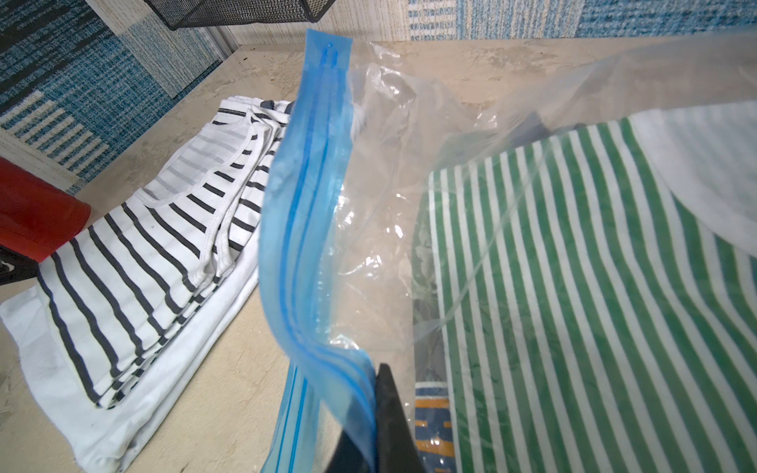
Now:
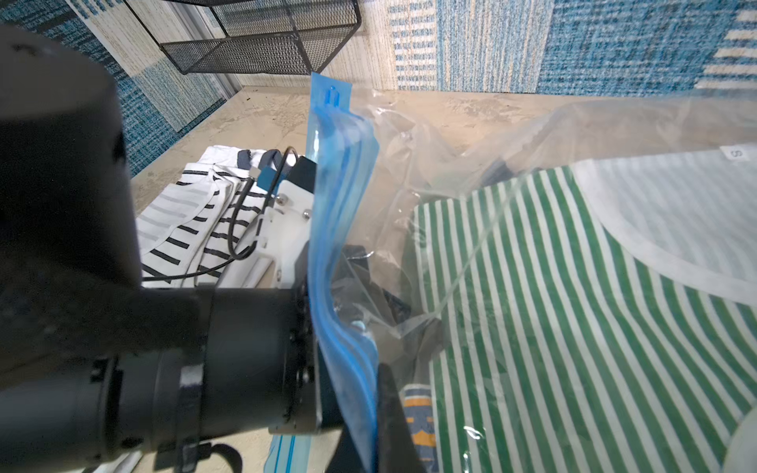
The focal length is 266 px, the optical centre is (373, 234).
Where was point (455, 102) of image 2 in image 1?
[477, 52]
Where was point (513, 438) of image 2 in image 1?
[554, 450]
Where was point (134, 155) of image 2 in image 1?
[128, 124]
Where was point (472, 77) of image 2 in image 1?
[498, 21]
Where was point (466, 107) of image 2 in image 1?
[491, 56]
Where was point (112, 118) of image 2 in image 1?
moved
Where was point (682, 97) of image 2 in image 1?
out of view
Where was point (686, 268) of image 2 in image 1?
out of view
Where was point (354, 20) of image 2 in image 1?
out of view
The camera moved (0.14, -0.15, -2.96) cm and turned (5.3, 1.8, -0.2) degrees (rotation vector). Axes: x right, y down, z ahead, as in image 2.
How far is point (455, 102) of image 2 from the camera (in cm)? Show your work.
In image 1: (477, 52)
Lens distortion: small, but non-square pixels can throw off triangulation
Estimated depth ≈ 36.5 cm
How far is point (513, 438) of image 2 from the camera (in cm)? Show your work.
In image 1: (554, 450)
Lens distortion: small, but non-square pixels can throw off triangulation
Estimated depth ≈ 13.8 cm
